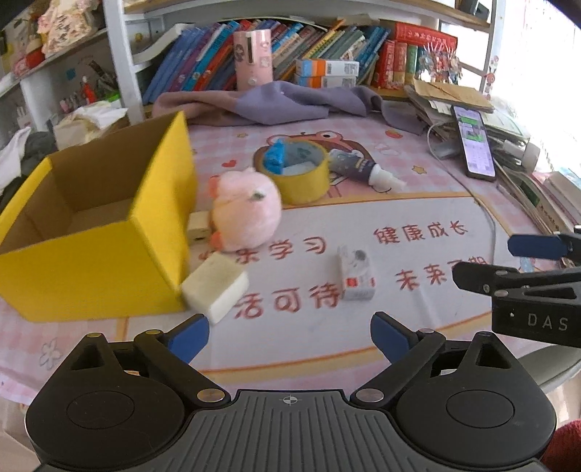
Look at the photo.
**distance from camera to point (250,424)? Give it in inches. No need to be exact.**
Somewhere near 2 in.

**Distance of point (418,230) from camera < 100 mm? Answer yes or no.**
No

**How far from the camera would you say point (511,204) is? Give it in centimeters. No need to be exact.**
That's 35 cm.

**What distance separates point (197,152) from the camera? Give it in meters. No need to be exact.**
Looks like 0.44 m.

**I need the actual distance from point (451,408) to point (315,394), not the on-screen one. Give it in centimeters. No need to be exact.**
The distance is about 3 cm.

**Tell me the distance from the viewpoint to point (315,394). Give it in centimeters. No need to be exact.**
About 6 cm.

